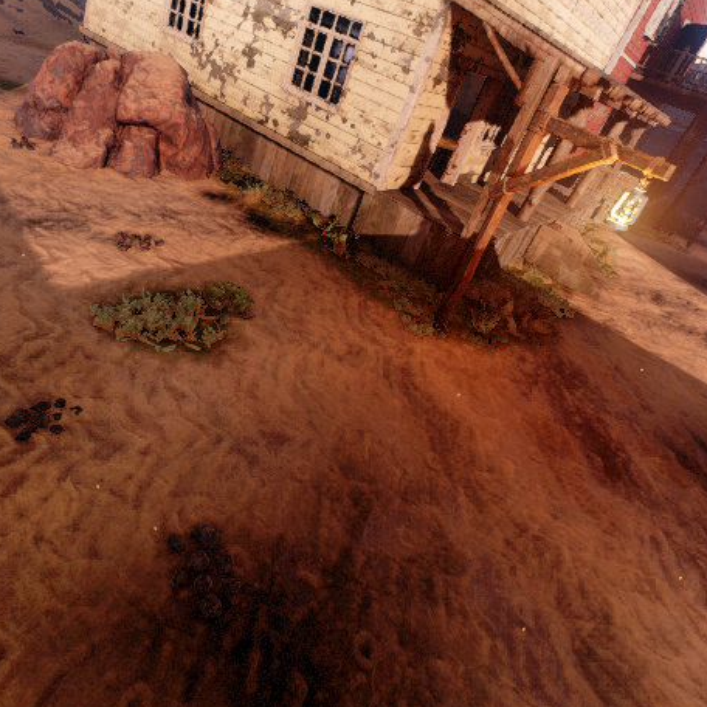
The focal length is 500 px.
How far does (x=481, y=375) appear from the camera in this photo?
6.69 metres

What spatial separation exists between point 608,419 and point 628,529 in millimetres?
1966

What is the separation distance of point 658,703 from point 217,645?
10.3 ft

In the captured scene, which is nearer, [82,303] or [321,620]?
[321,620]

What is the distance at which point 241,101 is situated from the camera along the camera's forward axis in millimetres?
9608

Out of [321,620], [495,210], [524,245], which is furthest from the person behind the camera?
[524,245]

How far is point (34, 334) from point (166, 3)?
9444 millimetres

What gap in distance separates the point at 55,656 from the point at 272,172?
894cm

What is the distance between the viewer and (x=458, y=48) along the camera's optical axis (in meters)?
7.76

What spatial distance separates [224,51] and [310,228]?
174 inches

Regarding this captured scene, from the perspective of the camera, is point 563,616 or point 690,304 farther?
point 690,304

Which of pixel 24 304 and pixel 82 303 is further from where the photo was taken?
pixel 82 303

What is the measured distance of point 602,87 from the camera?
7.74m

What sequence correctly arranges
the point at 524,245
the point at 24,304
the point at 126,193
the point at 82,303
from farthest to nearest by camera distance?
the point at 524,245 → the point at 126,193 → the point at 82,303 → the point at 24,304

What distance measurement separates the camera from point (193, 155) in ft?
27.8

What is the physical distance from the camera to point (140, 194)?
749 cm

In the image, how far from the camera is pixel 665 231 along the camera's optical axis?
2167 centimetres

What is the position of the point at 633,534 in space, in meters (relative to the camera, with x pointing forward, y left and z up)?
(5.28, -2.70, -1.72)

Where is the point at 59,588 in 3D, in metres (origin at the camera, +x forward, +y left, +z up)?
(2.96, 1.75, -1.37)

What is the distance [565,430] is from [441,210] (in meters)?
4.34

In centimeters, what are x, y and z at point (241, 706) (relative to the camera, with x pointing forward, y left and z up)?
(291, 64, -193)

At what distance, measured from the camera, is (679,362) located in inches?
378

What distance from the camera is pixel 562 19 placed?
33.4 ft
